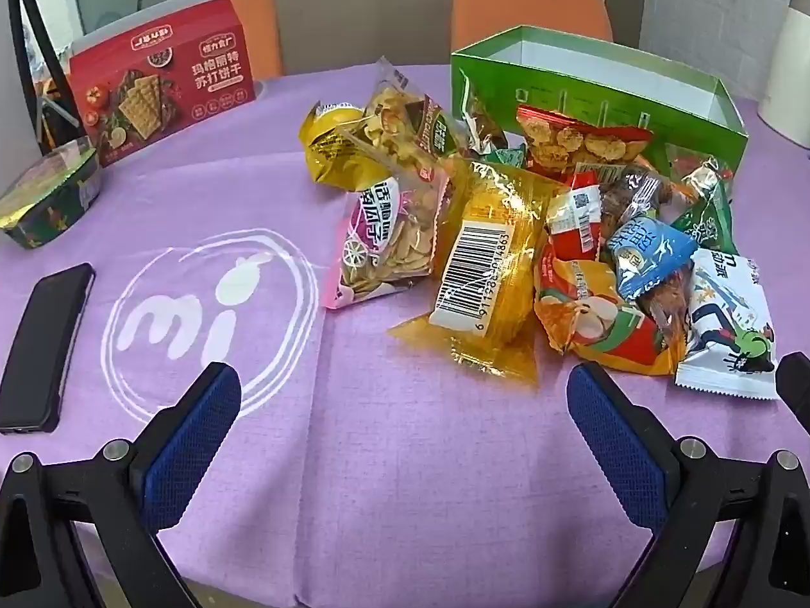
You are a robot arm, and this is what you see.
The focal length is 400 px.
the barcode at (487, 275) is the destination; in depth from the camera, the red biscuit carton at (166, 83) goes closer
In image terms, the vertical direction the barcode at (487, 275) must move to reach the red biscuit carton at (166, 83) is up.
With the barcode at (487, 275) as the reference, the red biscuit carton at (166, 83) lies to the left in the picture.
